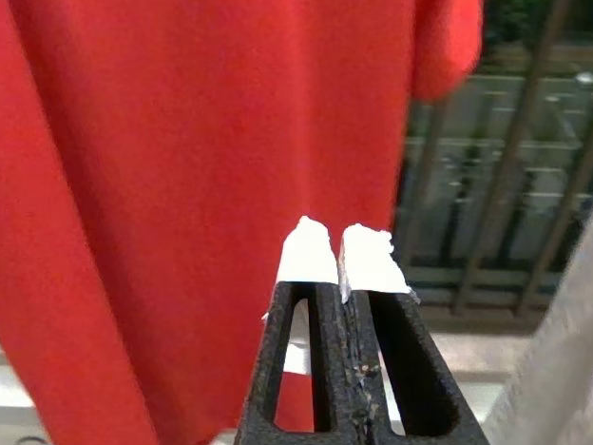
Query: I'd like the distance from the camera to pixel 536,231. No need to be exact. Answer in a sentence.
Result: The distance from the camera to pixel 536,231 is 112 cm.
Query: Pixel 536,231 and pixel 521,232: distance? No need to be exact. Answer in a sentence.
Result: A straight line from pixel 536,231 to pixel 521,232 would be 3 cm long.
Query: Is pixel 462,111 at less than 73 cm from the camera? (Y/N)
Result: N.
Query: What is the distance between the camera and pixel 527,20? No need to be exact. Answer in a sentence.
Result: Seen from the camera, pixel 527,20 lies at a depth of 88 cm.
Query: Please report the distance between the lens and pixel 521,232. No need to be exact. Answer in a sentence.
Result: The distance from the camera to pixel 521,232 is 112 cm.
